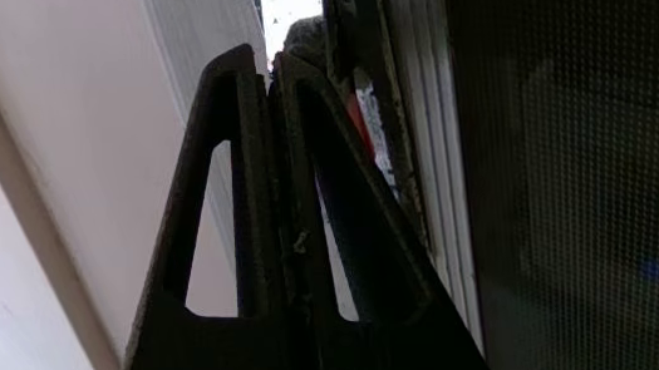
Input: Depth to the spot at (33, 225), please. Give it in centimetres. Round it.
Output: 92 cm
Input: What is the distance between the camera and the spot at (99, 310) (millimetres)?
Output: 1011 mm
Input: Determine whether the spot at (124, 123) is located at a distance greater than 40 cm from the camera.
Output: yes
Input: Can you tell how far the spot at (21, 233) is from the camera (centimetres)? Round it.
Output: 92 cm
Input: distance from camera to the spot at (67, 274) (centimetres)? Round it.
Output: 98 cm
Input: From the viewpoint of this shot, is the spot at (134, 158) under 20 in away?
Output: no
